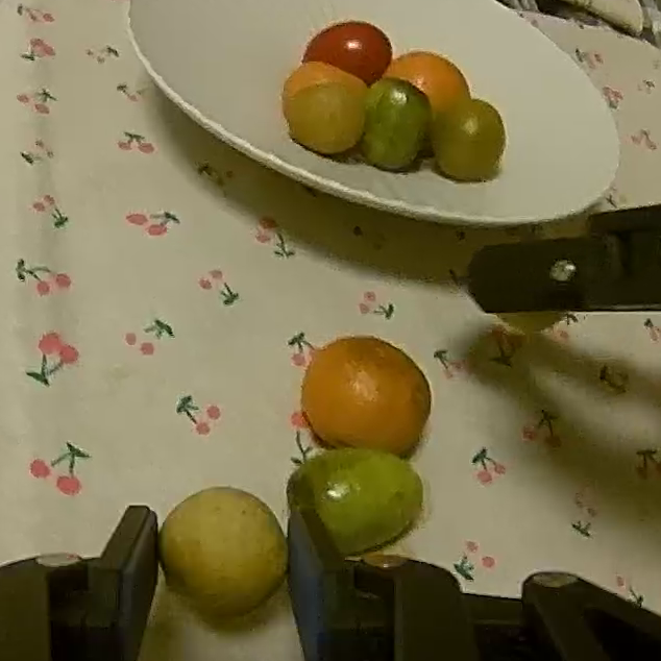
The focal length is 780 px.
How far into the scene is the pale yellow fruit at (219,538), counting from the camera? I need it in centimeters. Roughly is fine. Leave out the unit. 15
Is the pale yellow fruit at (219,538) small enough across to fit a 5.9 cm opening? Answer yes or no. Yes
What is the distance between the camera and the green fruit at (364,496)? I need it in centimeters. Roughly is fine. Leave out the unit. 19
